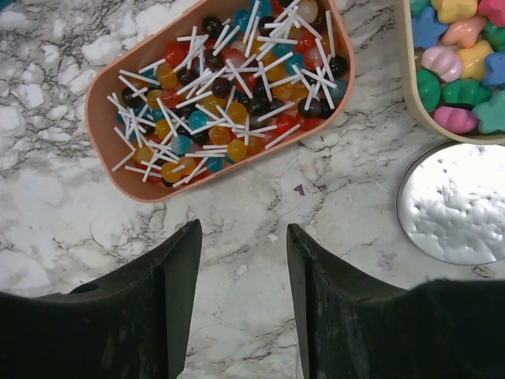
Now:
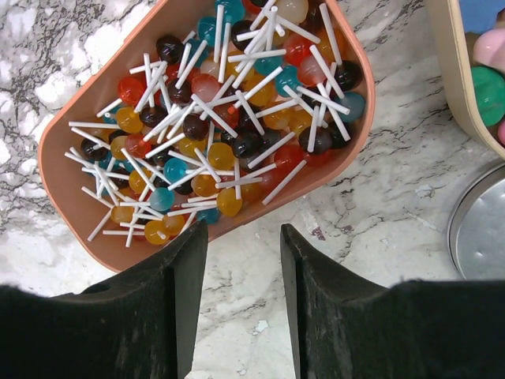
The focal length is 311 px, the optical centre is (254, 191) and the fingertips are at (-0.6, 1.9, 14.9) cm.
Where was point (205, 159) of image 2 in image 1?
[224, 112]
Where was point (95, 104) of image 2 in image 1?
[140, 62]
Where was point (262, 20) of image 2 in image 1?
[284, 16]
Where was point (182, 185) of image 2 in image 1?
[201, 133]
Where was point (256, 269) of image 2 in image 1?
[245, 218]
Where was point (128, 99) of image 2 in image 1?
[171, 60]
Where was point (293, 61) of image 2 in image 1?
[301, 51]
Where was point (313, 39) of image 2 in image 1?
[318, 36]
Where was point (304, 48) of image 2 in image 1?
[310, 42]
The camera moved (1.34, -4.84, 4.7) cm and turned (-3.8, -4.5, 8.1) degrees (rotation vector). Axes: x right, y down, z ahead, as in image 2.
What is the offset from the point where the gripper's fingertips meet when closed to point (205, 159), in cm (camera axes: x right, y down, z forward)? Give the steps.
In image 1: (224, 112)
Lens distortion: small
Corrected for the turn = (224, 112) rotated by (3.8, 4.5, -8.1) degrees = (236, 94)
Disparity in y = 94 − 159 = -65 px
Pixels from centre = 94 − 191 = -97 px
Depth = (focal length × move down − pixels from centre × move ahead) ÷ disparity = (311 × (-4.84) − (-97) × 4.7) ÷ (-65) = (-1505.24 − (-455.9)) ÷ (-65) = -1049.34 ÷ (-65) = 16.1 cm
Right of the camera = (x − centre x) × depth ÷ focal length = (205 − 254) × 16.1 ÷ 311 = -2.5 cm
Down from the camera = (y − centre y) × depth ÷ focal length = (159 − 191) × 16.1 ÷ 311 = -1.7 cm
From the fingertips = (right, down, depth) − fingertips = (-2.5, -1.7, 16.1) − (-0.6, 1.9, 14.9) = (-1.9, -3.6, 1.2) cm
Between the fingers? no
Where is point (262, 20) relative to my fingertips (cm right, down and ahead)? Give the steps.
In image 1: (284, 16)
Lens distortion: small
Corrected for the turn = (284, 16) rotated by (3.8, 4.5, -8.1) degrees = (283, -18)
Disparity in y = -18 − 20 = -38 px
Pixels from centre = -18 − 191 = -209 px
Depth = (focal length × move down − pixels from centre × move ahead) ÷ disparity = (311 × (-4.84) − (-209) × 4.7) ÷ (-38) = (-1505.24 − (-982.3)) ÷ (-38) = -522.94 ÷ (-38) = 13.8 cm
Right of the camera ≈ 0.3 cm
Down from the camera ≈ -7.7 cm
From the fingertips = (right, down, depth) − fingertips = (0.3, -7.7, 13.8) − (-0.6, 1.9, 14.9) = (0.9, -9.6, -1.1) cm
Between the fingers? no
